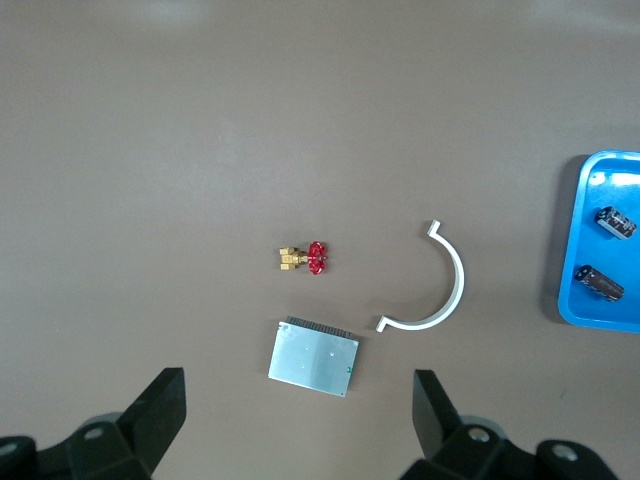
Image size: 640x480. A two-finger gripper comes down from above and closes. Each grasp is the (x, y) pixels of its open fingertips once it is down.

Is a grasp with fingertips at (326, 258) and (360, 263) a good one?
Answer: No

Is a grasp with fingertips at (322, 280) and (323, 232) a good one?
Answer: Yes

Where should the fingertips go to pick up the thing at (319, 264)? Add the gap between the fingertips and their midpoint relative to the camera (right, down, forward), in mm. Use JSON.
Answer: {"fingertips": [[304, 256], [331, 256]], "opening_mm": 43, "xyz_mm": [-9, 19, 625]}

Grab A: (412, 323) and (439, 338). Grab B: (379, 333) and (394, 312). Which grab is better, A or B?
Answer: B

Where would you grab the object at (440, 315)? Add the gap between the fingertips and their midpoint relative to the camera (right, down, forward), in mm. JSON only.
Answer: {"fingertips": [[442, 293], [460, 302]], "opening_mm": 32, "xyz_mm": [205, 86, 619]}

